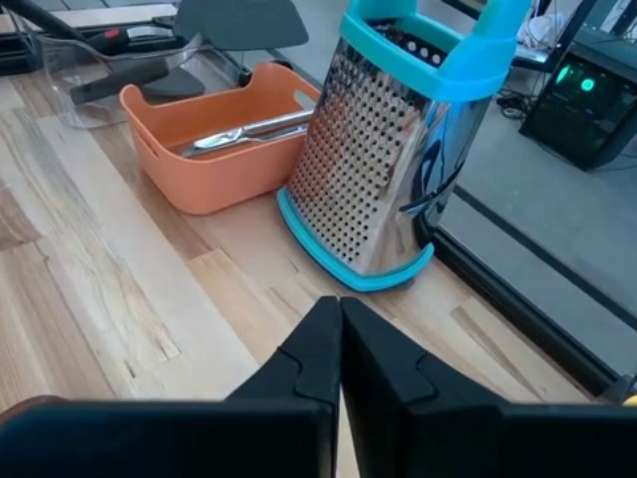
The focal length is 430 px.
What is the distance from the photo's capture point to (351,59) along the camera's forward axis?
1.046 feet

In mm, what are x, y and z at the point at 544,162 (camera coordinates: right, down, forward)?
(1285, -434, 2512)

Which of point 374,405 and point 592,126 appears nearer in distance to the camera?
point 374,405

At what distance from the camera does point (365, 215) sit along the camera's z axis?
357 millimetres

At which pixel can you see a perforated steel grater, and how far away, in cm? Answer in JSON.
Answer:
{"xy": [397, 158], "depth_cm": 31.7}

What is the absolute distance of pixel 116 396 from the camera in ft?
0.961

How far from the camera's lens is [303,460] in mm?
36

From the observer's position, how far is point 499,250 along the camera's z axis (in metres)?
1.878

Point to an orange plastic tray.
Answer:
(222, 146)

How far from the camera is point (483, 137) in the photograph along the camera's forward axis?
8.432 feet

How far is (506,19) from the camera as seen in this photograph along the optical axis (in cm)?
25.6

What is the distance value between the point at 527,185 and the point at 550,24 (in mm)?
1810

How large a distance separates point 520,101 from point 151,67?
304.6cm

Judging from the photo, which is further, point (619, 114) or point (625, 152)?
point (625, 152)

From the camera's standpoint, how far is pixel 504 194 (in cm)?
219.6

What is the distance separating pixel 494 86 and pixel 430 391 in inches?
11.18

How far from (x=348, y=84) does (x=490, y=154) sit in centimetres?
234.0

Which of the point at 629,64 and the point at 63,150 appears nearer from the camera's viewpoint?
the point at 63,150

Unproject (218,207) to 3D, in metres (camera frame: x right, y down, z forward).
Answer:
(-0.100, -0.031, 0.425)
